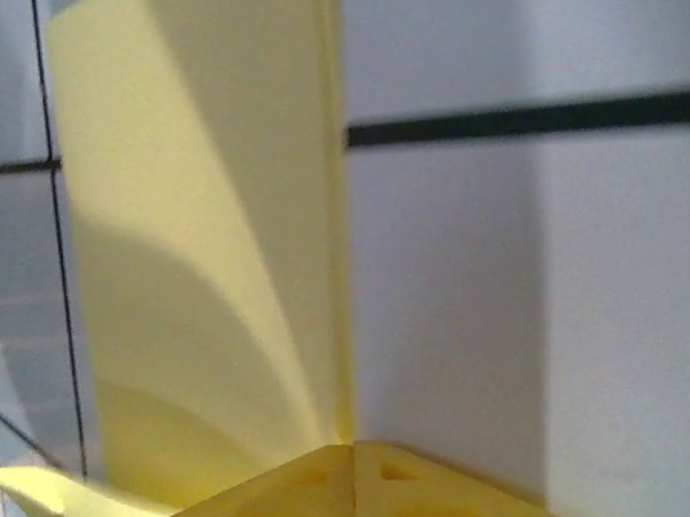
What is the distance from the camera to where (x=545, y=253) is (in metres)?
0.070

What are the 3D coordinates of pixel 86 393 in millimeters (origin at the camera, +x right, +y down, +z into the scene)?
(-75, 39, 176)

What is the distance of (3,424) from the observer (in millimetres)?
245

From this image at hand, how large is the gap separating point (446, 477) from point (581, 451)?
0.017 metres

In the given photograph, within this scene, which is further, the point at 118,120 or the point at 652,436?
the point at 118,120

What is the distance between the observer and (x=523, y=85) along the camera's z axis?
0.069m

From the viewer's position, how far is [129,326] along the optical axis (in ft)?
0.492

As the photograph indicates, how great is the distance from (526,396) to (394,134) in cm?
3.8

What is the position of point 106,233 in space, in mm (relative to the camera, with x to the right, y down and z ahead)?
(-60, -6, 152)

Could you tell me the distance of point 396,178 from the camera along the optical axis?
8.4 cm

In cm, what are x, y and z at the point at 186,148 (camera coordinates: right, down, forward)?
(-3.2, -2.2, 12.0)

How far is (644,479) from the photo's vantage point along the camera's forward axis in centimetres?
6.6

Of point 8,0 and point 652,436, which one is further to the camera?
point 8,0

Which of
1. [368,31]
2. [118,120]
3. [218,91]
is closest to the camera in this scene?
[368,31]

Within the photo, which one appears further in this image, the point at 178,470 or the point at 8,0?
the point at 8,0

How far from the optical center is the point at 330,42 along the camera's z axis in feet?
0.293

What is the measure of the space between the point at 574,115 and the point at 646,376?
29mm

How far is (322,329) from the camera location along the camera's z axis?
9.9cm

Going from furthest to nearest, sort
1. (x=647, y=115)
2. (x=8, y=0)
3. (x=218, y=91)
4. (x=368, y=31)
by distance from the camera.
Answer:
(x=8, y=0) → (x=218, y=91) → (x=368, y=31) → (x=647, y=115)

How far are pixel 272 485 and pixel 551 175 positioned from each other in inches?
2.00

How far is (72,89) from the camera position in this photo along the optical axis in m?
0.154

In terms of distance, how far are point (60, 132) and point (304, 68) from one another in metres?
0.099

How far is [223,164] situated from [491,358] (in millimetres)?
62
